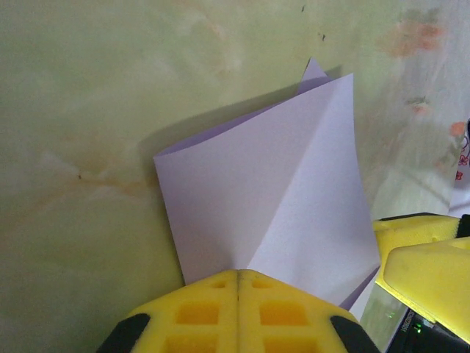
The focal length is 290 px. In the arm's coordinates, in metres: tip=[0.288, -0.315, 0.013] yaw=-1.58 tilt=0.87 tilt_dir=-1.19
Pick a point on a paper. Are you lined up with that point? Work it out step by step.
Paper: at (263, 194)
Going straight down, the gripper lands at: (238, 266)
Gap right in the picture ≈ 0.009 m
Gap up in the picture ≈ 0.023 m
Picture right, in the arm's axes = (cos(yaw), sin(yaw)) = (cos(-1.58), sin(-1.58)) = (-0.009, -1.000)
Picture up, in the arm's axes = (-sin(yaw), cos(yaw)) = (1.000, -0.009)
Move = gap right × picture right + gap up × picture up = 0.009 × (-0.009, -1.000) + 0.023 × (1.000, -0.009) = (0.023, -0.009) m
Target = tip + move = (0.288, -0.315) + (0.023, -0.009) = (0.311, -0.324) m
Length of the move = √(0.023² + (-0.009)²) = 0.025 m
Lined up (within 0.02 m)? 0.025 ≥ 0.02, so no
